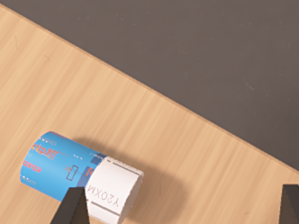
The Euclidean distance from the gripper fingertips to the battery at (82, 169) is 8.3 centimeters.
